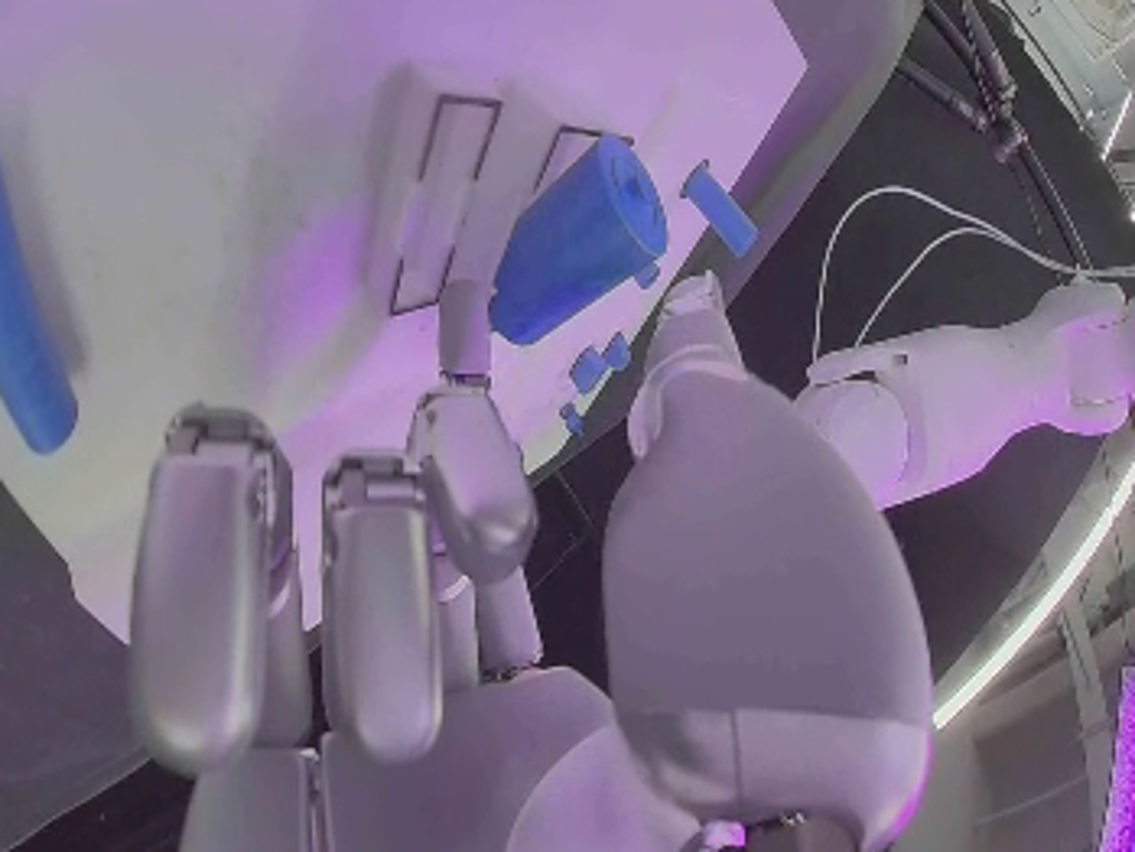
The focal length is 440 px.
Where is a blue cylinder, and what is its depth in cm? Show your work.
Position in the image: (577, 239)
Endpoints: (533, 209), (611, 287)
Apparent size = √((611 - 533)² + (287 - 209)²) = 110 px
Real size ≈ 2.9 cm
Distance = focal length · real size / apparent size = 440 · 2.9 / 110 = 11.6 cm
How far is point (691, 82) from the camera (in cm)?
16.0
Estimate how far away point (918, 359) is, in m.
0.29
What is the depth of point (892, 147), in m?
0.51
